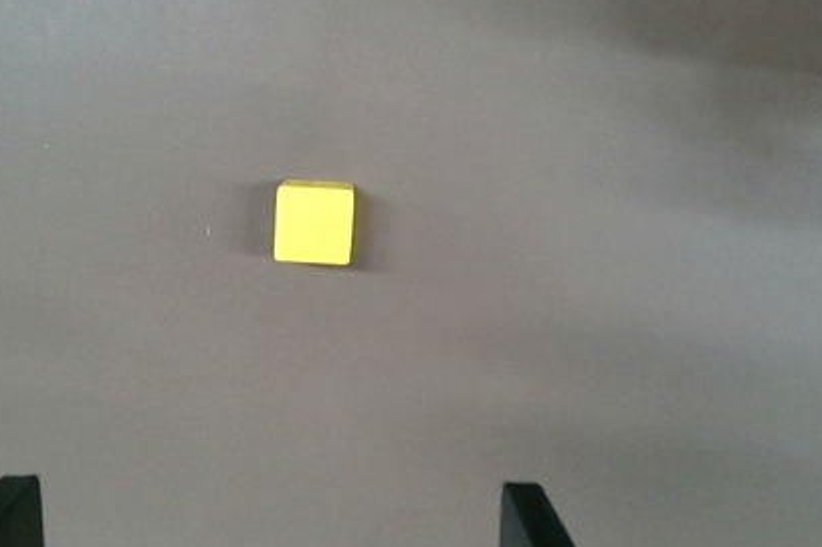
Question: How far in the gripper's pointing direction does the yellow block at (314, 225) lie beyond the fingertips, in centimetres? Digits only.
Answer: 34.3

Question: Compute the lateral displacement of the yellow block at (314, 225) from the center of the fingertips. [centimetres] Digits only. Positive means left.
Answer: -0.4

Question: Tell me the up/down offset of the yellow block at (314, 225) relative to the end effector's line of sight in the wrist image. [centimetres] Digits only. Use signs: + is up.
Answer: +1.5

